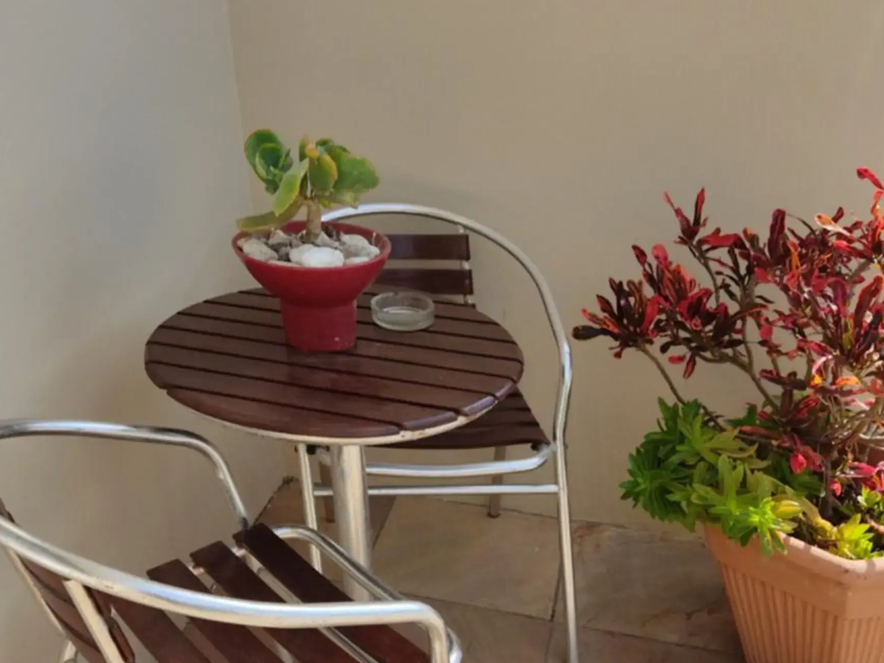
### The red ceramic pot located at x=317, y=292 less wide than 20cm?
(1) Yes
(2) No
1

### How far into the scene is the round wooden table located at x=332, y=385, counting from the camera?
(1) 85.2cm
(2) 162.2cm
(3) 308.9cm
2

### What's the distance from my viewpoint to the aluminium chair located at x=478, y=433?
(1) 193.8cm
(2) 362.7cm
1

